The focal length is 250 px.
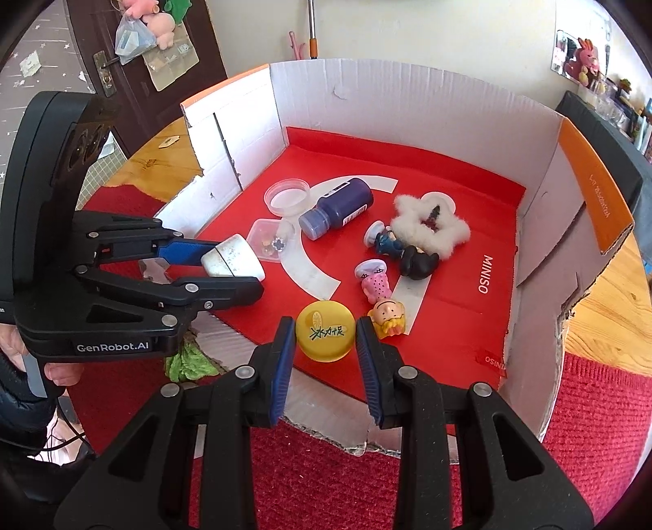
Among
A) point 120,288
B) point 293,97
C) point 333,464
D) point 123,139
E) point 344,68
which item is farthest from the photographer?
point 123,139

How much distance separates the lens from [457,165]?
19.0 cm

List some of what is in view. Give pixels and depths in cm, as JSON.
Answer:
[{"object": "yellow cap", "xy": [325, 335], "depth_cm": 11.2}, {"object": "pink doll", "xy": [381, 300], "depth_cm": 13.8}]

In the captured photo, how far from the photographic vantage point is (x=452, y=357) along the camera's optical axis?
0.124 meters

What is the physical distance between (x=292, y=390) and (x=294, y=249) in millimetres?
107

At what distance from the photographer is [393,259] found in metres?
0.171

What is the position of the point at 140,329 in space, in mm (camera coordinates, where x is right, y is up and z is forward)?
(-69, -26, 74)

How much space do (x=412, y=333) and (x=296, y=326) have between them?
2.76 inches

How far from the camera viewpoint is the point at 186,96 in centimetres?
106.6

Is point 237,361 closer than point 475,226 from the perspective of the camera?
Yes

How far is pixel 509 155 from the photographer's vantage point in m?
0.151

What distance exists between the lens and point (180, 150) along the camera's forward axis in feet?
1.167

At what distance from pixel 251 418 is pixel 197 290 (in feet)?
0.237

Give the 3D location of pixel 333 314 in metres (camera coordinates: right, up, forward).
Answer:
(0.005, -0.026, 0.117)

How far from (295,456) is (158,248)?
0.504 feet

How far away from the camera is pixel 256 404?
64 mm

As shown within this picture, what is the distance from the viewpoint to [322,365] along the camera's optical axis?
0.133m

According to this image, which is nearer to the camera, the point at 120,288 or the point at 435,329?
the point at 120,288
